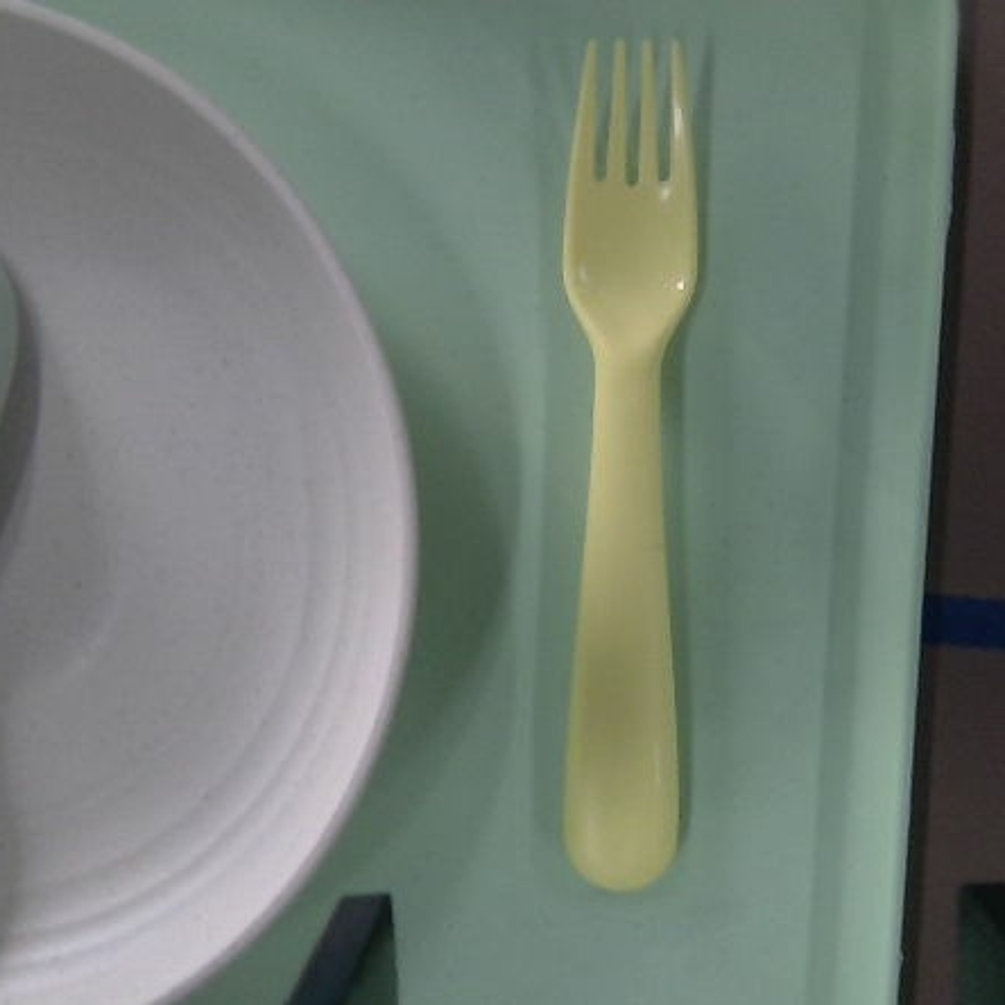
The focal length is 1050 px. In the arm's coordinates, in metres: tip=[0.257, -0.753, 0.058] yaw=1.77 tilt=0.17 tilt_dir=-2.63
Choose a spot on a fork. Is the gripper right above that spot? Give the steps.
Fork: at (625, 456)
Spot straight below the gripper: (669, 855)
Offset right in the picture ~ -0.007 m
Offset up in the picture ~ 0.078 m
Picture right, in the arm's axes = (cos(yaw), sin(yaw)) = (cos(1.77), sin(1.77)) = (-0.198, 0.980)
Picture up, in the arm's axes = (-sin(yaw), cos(yaw)) = (-0.980, -0.198)
Move = offset right * picture right + offset up * picture up = -0.007 * (-0.198, 0.980) + 0.078 * (-0.980, -0.198) = (-0.075, -0.022) m
Goal = tip + move = (0.257, -0.753) + (-0.075, -0.022) = (0.182, -0.775) m
Distance to move = sqrt((-0.075)**2 + (-0.022)**2) = 0.078 m
Lined up (within 0.02 m)? 0.078 >= 0.02, so no
